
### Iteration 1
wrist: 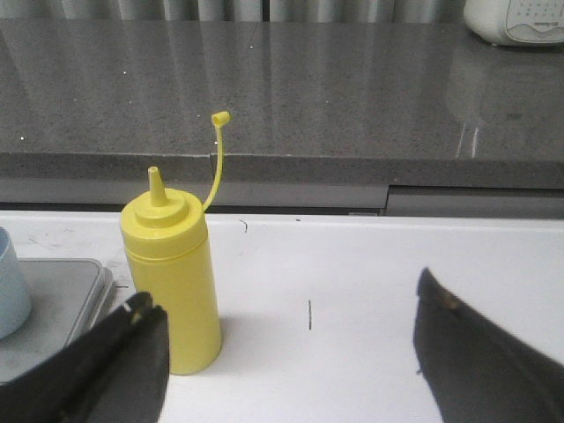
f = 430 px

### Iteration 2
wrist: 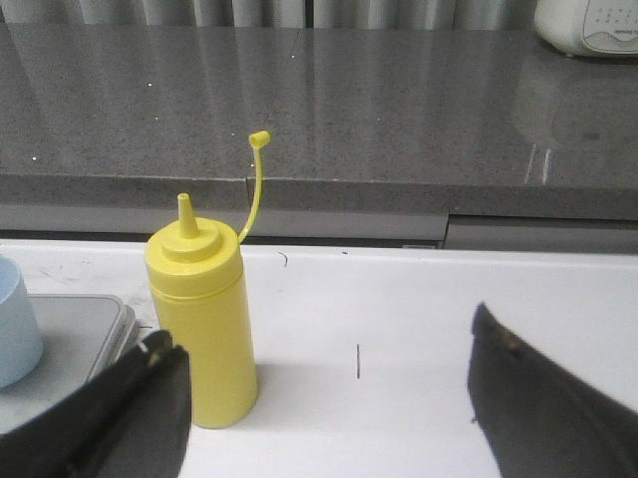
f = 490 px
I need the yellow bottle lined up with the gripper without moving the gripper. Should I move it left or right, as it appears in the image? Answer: right
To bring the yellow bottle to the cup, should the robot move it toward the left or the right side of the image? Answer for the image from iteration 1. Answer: left
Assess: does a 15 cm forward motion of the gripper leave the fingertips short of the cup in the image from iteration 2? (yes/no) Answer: yes
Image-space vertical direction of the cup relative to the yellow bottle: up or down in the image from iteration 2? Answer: down
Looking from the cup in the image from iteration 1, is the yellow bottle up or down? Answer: up
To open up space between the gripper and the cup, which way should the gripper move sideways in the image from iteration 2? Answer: right
